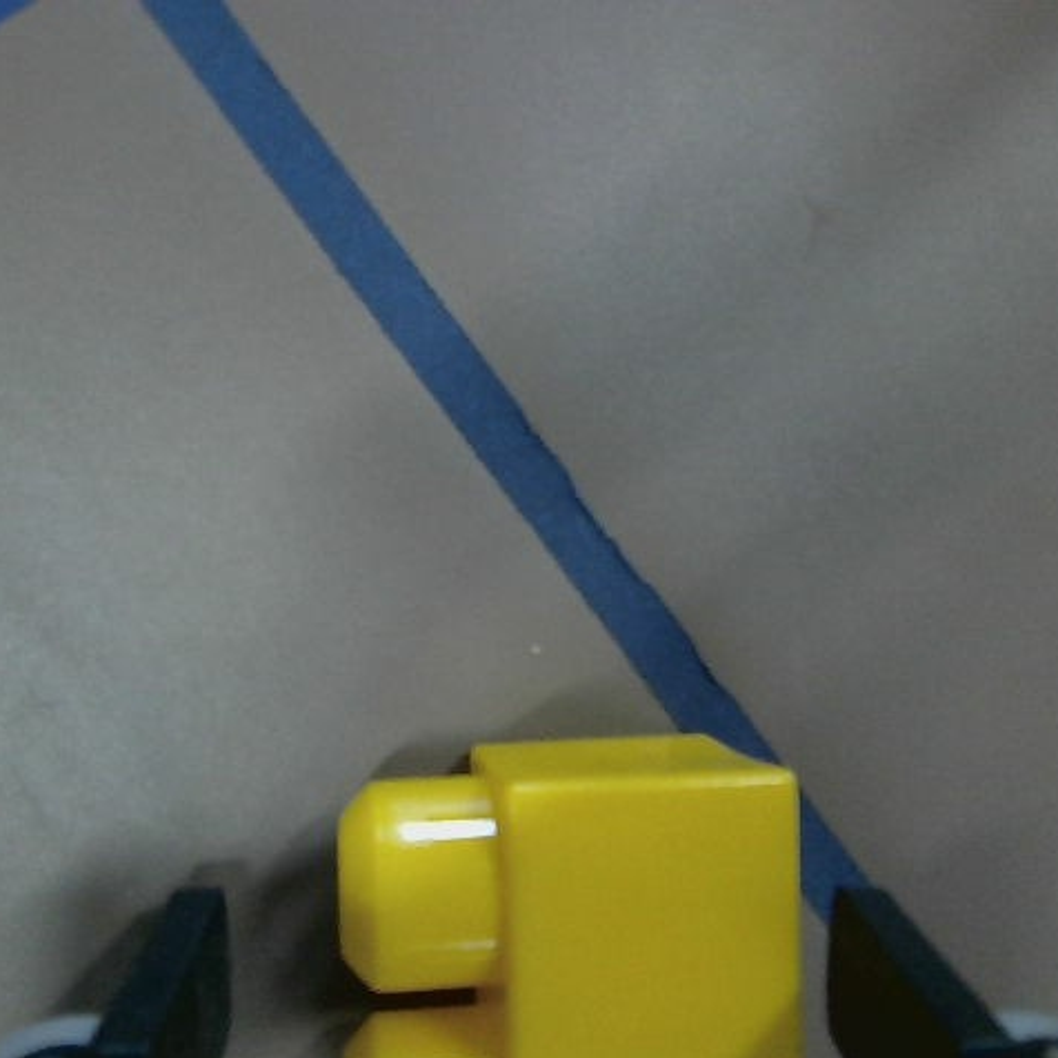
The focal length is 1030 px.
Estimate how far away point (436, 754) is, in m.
0.156
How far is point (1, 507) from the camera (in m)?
0.146
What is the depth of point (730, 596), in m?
0.164
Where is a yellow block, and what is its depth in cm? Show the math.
Position in the image: (601, 883)
Endpoints: (341, 901), (796, 901)
Size in the image = 796 - 341 = 455 px
Physical size ~ 5.8 cm
Depth = focal length * physical size / size in the image = 1030 * 5.8 / 455 = 13.1 cm
